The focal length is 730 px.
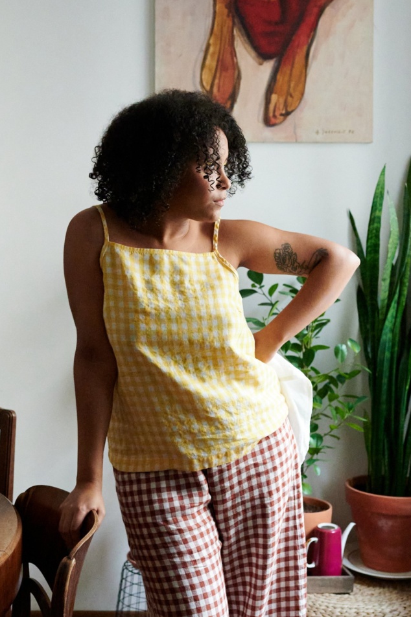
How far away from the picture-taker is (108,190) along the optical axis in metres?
1.56

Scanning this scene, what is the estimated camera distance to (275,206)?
8.53ft

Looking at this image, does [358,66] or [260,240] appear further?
[358,66]

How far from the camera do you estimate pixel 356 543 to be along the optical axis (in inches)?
101

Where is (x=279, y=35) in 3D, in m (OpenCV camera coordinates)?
(0.26, -0.95, 2.56)

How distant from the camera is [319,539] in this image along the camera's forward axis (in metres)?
2.24

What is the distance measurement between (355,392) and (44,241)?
1.24 meters

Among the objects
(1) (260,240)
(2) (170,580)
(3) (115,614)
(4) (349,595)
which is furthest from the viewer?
(3) (115,614)

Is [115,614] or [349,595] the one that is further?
[115,614]

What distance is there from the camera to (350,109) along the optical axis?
8.41 feet

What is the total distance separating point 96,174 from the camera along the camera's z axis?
62.6 inches

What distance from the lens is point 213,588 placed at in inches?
56.7

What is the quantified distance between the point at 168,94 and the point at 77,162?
110 centimetres

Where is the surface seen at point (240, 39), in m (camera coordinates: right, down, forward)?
(0.12, -0.93, 2.56)

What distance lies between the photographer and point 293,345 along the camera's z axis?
2463 millimetres

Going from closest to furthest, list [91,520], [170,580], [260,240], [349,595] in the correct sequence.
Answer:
[91,520] < [170,580] < [260,240] < [349,595]

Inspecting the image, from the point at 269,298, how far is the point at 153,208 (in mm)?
1100

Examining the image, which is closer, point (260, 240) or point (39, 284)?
point (260, 240)

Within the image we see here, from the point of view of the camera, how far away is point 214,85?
101 inches

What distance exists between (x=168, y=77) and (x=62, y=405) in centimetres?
122

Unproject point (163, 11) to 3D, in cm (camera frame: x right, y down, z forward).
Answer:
(-15, -103, 254)

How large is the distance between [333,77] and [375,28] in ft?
0.74

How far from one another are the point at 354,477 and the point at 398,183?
1053 millimetres
